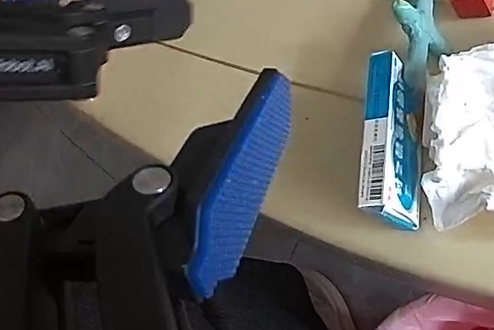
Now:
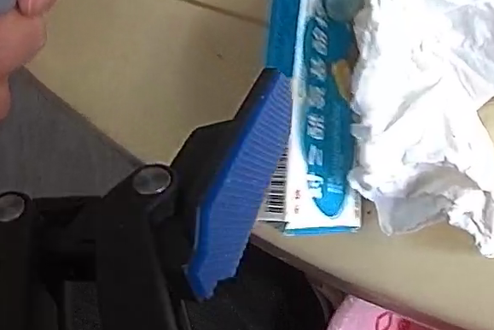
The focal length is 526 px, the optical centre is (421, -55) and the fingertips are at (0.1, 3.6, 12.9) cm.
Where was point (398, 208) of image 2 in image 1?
[449, 208]
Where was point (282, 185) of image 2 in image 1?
[381, 181]
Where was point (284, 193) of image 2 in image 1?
[382, 186]
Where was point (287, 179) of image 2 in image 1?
[384, 179]
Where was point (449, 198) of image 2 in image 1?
[487, 192]
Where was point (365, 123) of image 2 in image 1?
[439, 138]
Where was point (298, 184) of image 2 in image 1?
[390, 183]
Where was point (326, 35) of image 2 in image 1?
[404, 95]
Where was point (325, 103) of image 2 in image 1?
[404, 137]
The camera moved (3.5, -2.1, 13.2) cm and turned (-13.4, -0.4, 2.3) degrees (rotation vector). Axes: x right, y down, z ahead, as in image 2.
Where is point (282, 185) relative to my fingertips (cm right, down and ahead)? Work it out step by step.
Same point in image 1: (381, 181)
Lens distortion: significant, but it mostly cancels in the depth
Without the rotation = (381, 181) rotated by (13.4, 0.4, -2.3) degrees = (394, 46)
Shift in y = 46 - 185 = -139 px
Pixels from centre = 46 - (-55) = 101 px
Depth = (focal length × move down - pixels from centre × move ahead) / shift = (526 × (-2.1) - 101 × 13.2) / (-139) = (-1104.6 - 1333.2) / (-139) = -2437.8 / (-139) = 17.5 cm
Right of the camera ≈ -5.1 cm
Down from the camera ≈ 8.9 cm
From the fingertips = (right, down, depth) - fingertips = (-5.1, 8.9, 17.5) - (0.1, 3.6, 12.9) = (-5.2, 5.3, 4.6) cm
Is that point where the fingertips would close? no
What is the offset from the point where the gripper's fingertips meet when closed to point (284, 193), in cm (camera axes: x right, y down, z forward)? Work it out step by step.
Same point in image 1: (382, 186)
Lens distortion: significant, but it mostly cancels in the depth
Without the rotation = (382, 186) rotated by (13.4, 0.4, -2.3) degrees = (395, 50)
Shift in y = 50 - 193 = -143 px
Pixels from centre = 50 - (-55) = 105 px
Depth = (focal length × move down - pixels from centre × move ahead) / shift = (526 × (-2.1) - 105 × 13.2) / (-143) = (-1104.6 - 1386) / (-143) = -2490.6 / (-143) = 17.4 cm
Right of the camera ≈ -5.1 cm
Down from the camera ≈ 9.2 cm
From the fingertips = (right, down, depth) - fingertips = (-5.1, 9.2, 17.4) - (0.1, 3.6, 12.9) = (-5.2, 5.6, 4.5) cm
Is that point where the fingertips would close? no
